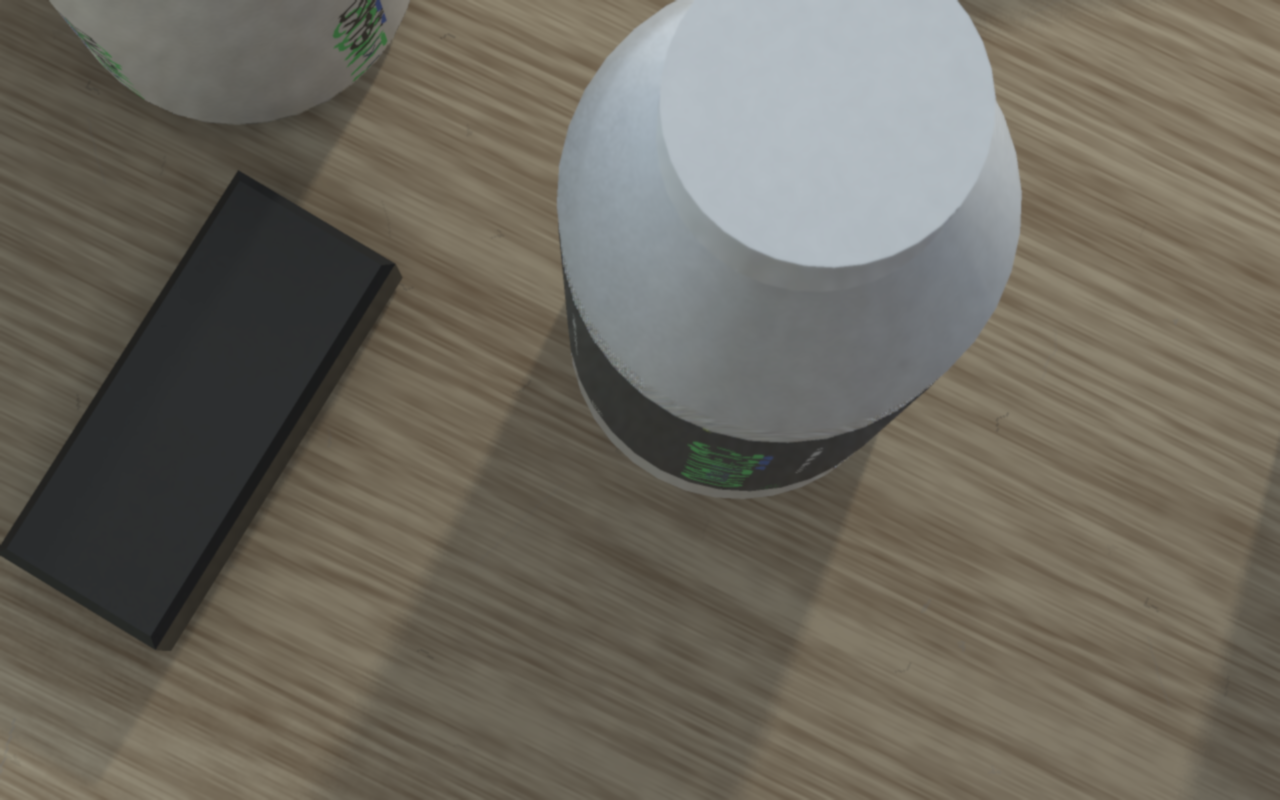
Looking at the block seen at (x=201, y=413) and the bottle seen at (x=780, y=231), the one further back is the block.
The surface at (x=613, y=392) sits 11 inches from the camera.
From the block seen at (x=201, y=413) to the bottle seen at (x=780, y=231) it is 6 inches.
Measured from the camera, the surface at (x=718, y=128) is 8 inches away.
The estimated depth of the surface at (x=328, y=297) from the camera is 13 inches.
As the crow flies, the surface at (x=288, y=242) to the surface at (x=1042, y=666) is 5 inches.
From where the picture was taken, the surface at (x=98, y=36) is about 12 inches away.
